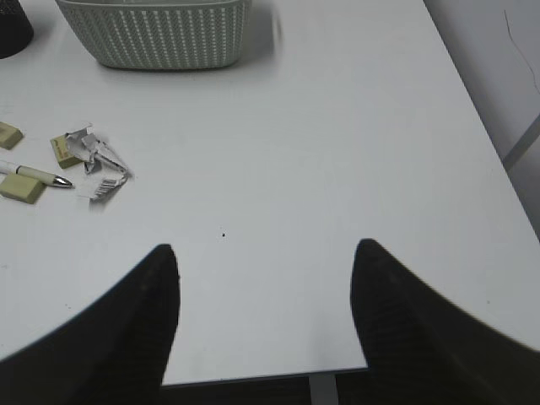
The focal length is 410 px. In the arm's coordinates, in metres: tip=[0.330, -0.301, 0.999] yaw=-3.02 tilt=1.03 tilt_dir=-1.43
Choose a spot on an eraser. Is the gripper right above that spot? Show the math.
Eraser: pixel (18, 187)
Where the gripper would land: (277, 396)
Gap right in the image ~ -0.231 m
Gap up in the image ~ 0.173 m
Image right, in the arm's axes = (cos(yaw), sin(yaw)) = (cos(-3.02), sin(-3.02)) = (-0.993, -0.121)
Image up, in the arm's axes = (-sin(yaw), cos(yaw)) = (0.121, -0.993)
Move = gap right * image right + gap up * image up = -0.231 * (-0.993, -0.121) + 0.173 * (0.121, -0.993) = (0.250, -0.144) m
New position = tip + move = (0.330, -0.301) + (0.250, -0.144) = (0.580, -0.445) m
Distance to move = sqrt(0.250**2 + (-0.144)**2) = 0.289 m
Lined up (within 0.02 m)? 0.289 >= 0.02, so no
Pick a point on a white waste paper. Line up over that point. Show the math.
White waste paper: pixel (83, 143)
Where the gripper would land: (277, 396)
Gap right in the image ~ -0.176 m
Gap up in the image ~ 0.212 m
Image right, in the arm's axes = (cos(yaw), sin(yaw)) = (cos(-3.02), sin(-3.02)) = (-0.993, -0.121)
Image up, in the arm's axes = (-sin(yaw), cos(yaw)) = (0.121, -0.993)
Move = gap right * image right + gap up * image up = -0.176 * (-0.993, -0.121) + 0.212 * (0.121, -0.993) = (0.200, -0.189) m
New position = tip + move = (0.330, -0.301) + (0.200, -0.189) = (0.530, -0.490) m
Distance to move = sqrt(0.200**2 + (-0.189)**2) = 0.275 m
Lined up to begin with (within 0.02 m)? 0.275 >= 0.02, so no
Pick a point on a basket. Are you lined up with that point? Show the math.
Basket: pixel (128, 34)
Where the gripper would land: (277, 396)
Gap right in the image ~ -0.141 m
Gap up in the image ~ 0.329 m
Image right, in the arm's axes = (cos(yaw), sin(yaw)) = (cos(-3.02), sin(-3.02)) = (-0.993, -0.121)
Image up, in the arm's axes = (-sin(yaw), cos(yaw)) = (0.121, -0.993)
Move = gap right * image right + gap up * image up = -0.141 * (-0.993, -0.121) + 0.329 * (0.121, -0.993) = (0.180, -0.310) m
New position = tip + move = (0.330, -0.301) + (0.180, -0.310) = (0.510, -0.611) m
Distance to move = sqrt(0.180**2 + (-0.310)**2) = 0.358 m
Lined up (within 0.02 m)? 0.358 >= 0.02, so no
